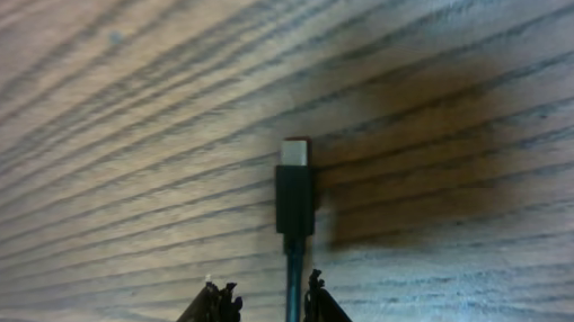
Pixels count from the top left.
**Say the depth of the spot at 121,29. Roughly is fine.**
Depth: 12cm.

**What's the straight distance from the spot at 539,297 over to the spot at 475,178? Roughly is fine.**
Best guess: 4cm.

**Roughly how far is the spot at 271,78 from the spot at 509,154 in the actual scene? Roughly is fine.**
Around 7cm.

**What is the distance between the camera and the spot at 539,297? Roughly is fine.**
About 10cm from the camera.

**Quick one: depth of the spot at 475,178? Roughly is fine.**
I'd say 10cm.

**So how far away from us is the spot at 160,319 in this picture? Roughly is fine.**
Approximately 14cm.

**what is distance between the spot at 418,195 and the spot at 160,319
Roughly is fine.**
Looks like 11cm.

